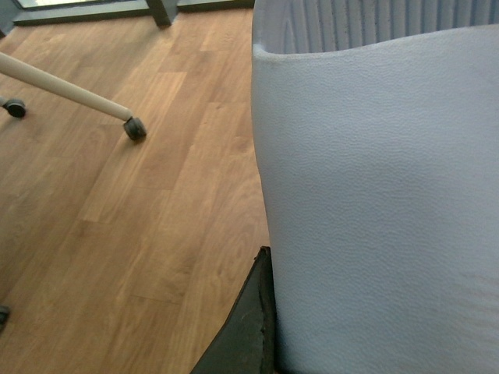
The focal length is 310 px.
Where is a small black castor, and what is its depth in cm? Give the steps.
Position in the image: (136, 130)
Edges: (130, 119), (140, 140)
Size in pixels = sqrt((140 - 130)^2 + (140 - 119)^2) = 23 px
Real size: about 6.2 cm
Depth = focal length * real size / size in pixels = 310 * 6.2 / 23 = 83.6 cm
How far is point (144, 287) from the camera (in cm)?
58.9
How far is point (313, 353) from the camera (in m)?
0.062
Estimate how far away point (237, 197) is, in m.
0.657
